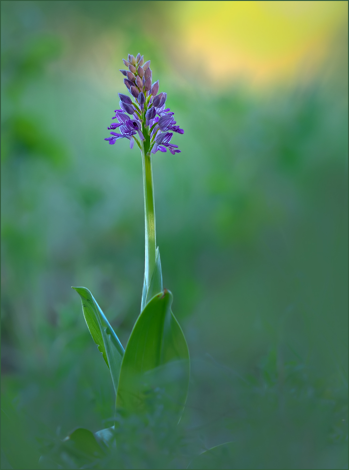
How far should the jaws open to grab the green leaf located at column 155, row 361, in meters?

approx. 0.042 meters

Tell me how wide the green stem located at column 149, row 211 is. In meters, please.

approx. 0.007 meters

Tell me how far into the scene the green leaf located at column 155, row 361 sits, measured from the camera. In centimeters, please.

approx. 30.9 centimeters

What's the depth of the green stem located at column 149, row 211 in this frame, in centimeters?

approx. 33.3 centimeters

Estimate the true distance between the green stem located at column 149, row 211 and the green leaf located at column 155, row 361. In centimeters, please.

approx. 10.4 centimeters

